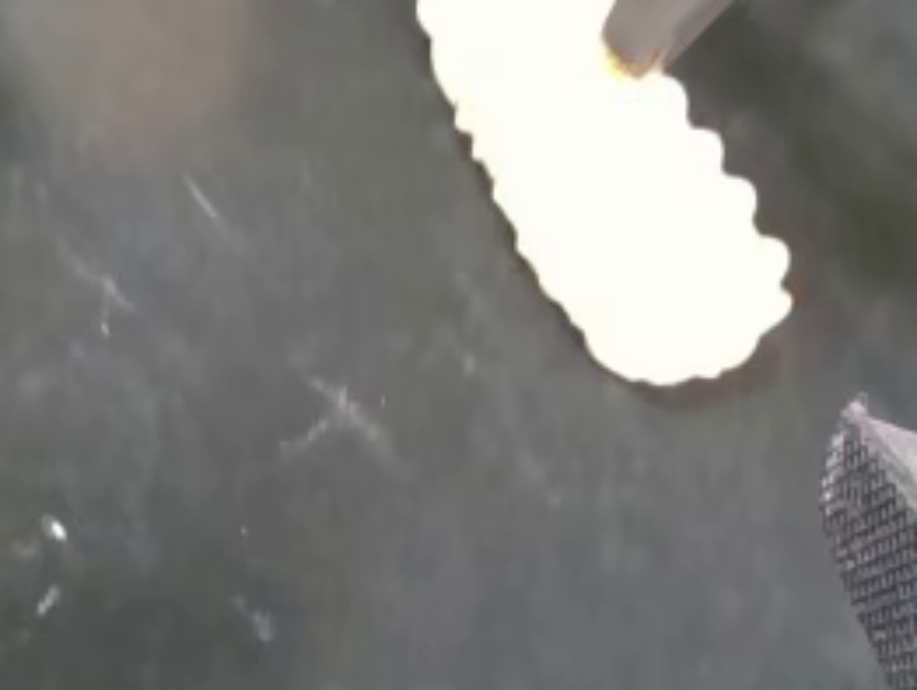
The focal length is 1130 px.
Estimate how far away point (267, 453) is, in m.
0.274
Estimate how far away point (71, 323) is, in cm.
27.4
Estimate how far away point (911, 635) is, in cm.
10.3
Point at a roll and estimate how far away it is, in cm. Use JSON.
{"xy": [607, 166], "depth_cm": 31.2}
